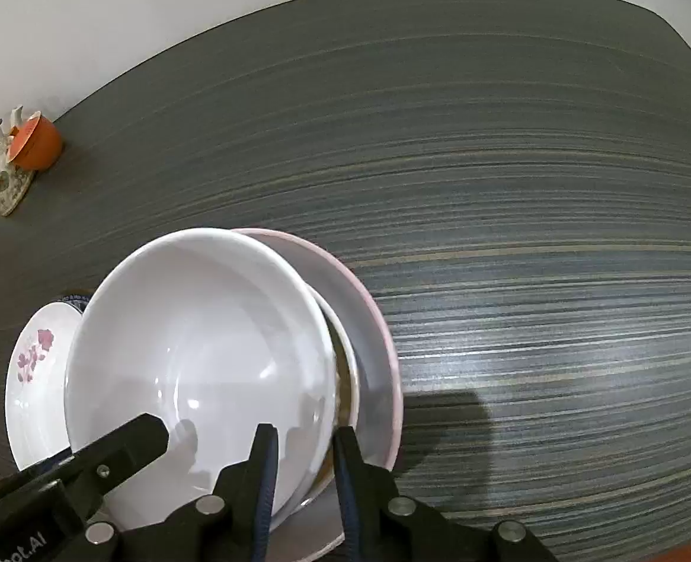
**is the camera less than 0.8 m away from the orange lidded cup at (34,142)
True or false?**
True.

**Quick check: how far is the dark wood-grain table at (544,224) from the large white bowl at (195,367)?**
About 0.215 m.

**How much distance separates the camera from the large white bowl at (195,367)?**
About 0.148 m.

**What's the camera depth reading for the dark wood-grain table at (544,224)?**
About 0.206 m.

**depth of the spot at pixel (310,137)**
About 0.265 m.

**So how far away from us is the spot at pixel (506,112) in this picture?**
About 0.238 m.

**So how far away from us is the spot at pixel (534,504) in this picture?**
About 0.153 m.

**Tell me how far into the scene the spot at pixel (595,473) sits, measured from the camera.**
About 0.151 m.

